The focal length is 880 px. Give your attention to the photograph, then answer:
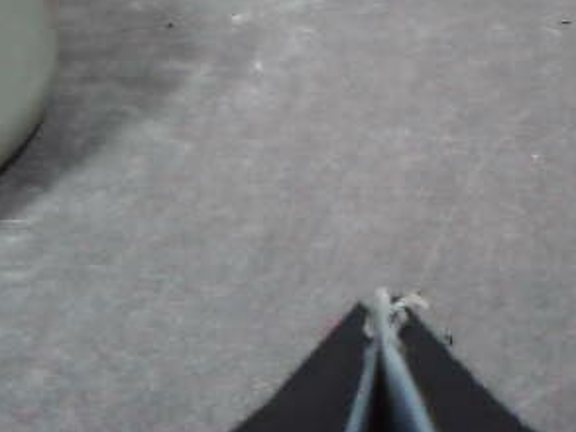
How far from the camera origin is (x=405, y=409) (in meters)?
0.101

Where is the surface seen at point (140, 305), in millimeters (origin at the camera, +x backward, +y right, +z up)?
(-325, -52, -31)

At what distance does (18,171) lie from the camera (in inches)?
15.85

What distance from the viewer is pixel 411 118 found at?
40.6 centimetres

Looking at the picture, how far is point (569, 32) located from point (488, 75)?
0.066m

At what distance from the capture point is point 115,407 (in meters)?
0.289

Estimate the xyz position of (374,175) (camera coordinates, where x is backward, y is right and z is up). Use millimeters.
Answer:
(-373, 36, 17)

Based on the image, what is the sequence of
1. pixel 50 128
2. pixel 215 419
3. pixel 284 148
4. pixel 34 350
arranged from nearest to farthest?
pixel 215 419 → pixel 34 350 → pixel 284 148 → pixel 50 128

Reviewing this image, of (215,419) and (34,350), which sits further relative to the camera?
(34,350)

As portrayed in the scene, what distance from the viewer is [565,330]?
0.290 meters

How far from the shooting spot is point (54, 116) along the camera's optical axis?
1.441 feet

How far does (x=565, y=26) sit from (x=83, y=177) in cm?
26.5

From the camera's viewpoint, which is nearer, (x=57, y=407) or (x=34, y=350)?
(x=57, y=407)

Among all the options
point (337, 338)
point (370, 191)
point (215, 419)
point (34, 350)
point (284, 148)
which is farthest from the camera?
point (284, 148)

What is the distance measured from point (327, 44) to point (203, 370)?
23.6 cm

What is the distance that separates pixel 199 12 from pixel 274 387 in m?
0.299

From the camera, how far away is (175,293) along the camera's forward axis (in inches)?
12.92

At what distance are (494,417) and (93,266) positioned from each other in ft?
0.882

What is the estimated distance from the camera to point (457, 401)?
97 millimetres

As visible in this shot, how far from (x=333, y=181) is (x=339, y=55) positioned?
116 mm

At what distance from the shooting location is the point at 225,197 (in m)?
0.372

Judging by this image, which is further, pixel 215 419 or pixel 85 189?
pixel 85 189

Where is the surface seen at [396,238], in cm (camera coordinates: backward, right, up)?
(-33.9, 4.1, -0.9)
